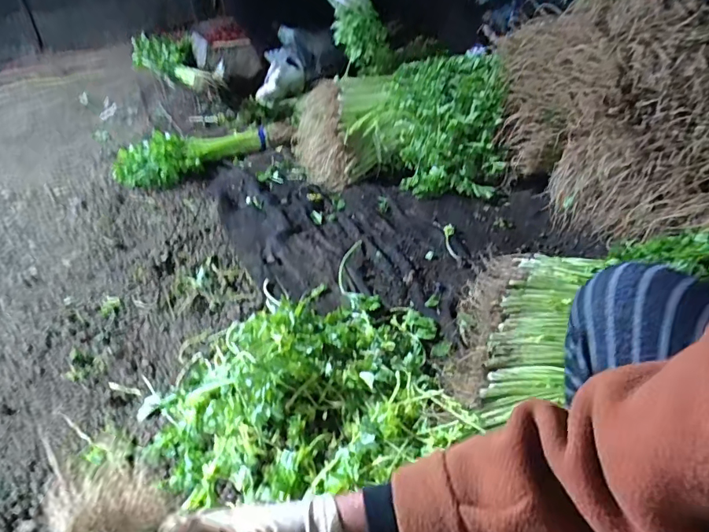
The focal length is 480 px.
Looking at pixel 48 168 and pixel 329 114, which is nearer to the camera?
pixel 329 114

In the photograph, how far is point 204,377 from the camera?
88.0 centimetres

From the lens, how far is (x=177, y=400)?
855mm

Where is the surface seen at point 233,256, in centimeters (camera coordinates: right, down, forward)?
(-28.8, -2.3, 114.7)

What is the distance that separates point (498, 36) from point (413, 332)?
81.3 cm

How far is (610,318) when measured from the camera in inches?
16.47

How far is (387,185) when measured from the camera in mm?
1372

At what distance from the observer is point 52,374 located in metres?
0.929

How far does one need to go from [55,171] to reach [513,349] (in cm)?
146.2

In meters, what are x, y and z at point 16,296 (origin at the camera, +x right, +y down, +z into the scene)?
(-0.766, 0.069, 1.093)

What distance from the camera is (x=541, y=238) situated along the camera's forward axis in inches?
44.70

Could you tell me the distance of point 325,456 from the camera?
0.755 m

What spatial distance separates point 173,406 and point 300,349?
24.4 centimetres

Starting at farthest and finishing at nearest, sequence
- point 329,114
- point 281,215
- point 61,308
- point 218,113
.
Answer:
point 218,113 > point 329,114 > point 281,215 > point 61,308

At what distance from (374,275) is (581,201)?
50.7 cm

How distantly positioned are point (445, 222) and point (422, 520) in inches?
35.15

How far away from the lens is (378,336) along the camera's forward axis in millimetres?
925

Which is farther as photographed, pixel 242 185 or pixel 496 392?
pixel 242 185

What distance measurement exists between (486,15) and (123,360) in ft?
6.413

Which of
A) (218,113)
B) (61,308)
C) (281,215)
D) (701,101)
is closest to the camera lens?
(701,101)

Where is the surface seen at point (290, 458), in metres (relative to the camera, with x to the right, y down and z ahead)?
(-0.097, 0.294, 0.737)

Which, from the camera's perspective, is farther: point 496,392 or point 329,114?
point 329,114

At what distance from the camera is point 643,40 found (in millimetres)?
1049
